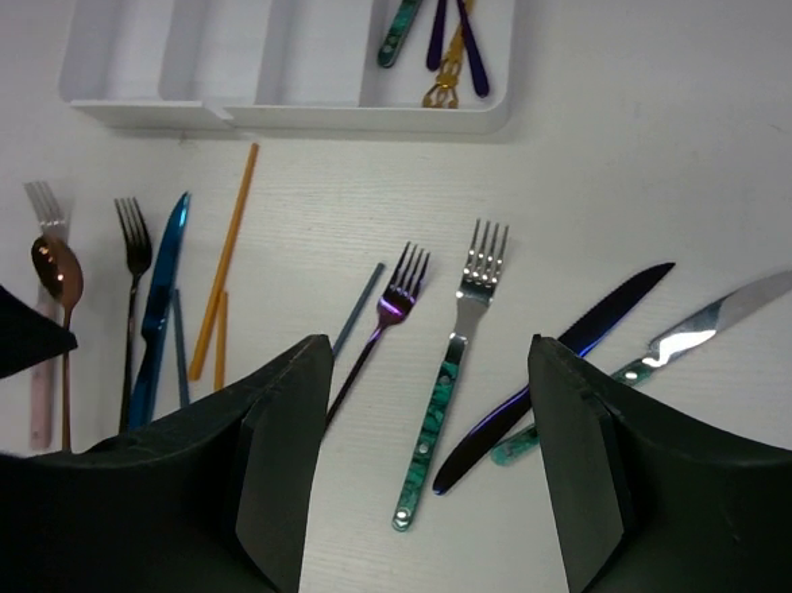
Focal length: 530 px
Which way should the gripper move sideways to bump into the dark knife at pixel (602,318), right or left, from the camera's view?
A: right
B: left
A

Would moving the gripper leftward in the image take it from the silver knife at pixel (702,329) toward the teal-handled fork at pixel (452,383)?
A: no
B: yes
B

If the picture were gradually cropped from its left side, which of the purple fork at pixel (391,309) or the dark knife at pixel (602,318) would survive longer?
A: the purple fork
B: the dark knife
B

If objects are stored in an array ordered by image column, with index 0 at the left, which gets the last index: the purple fork at pixel (391,309) or the silver knife at pixel (702,329)?
A: the silver knife
B: the purple fork
A

